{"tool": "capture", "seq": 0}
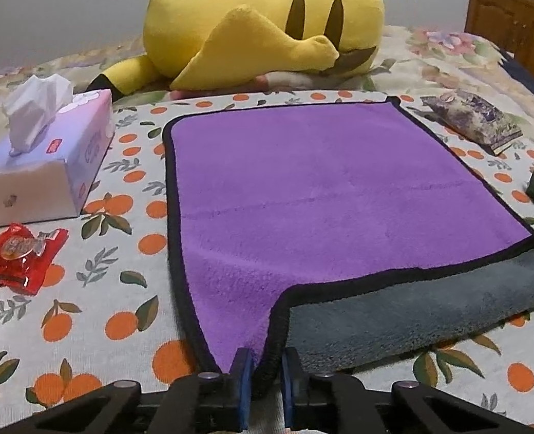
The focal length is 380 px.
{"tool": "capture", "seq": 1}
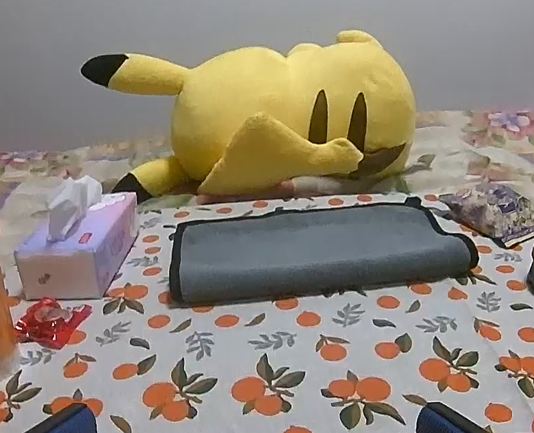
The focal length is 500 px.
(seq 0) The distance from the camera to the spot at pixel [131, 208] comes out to 292 mm.
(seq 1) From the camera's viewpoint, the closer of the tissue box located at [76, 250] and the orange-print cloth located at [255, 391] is the orange-print cloth.
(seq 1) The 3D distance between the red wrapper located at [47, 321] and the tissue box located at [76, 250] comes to 75 mm.
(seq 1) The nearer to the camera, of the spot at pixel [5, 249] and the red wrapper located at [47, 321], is the red wrapper located at [47, 321].
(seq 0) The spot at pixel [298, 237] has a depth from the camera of 262 mm.
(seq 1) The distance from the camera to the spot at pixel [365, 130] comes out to 733 mm.
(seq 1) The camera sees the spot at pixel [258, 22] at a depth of 1693 mm.
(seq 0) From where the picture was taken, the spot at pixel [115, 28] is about 1370 mm away.
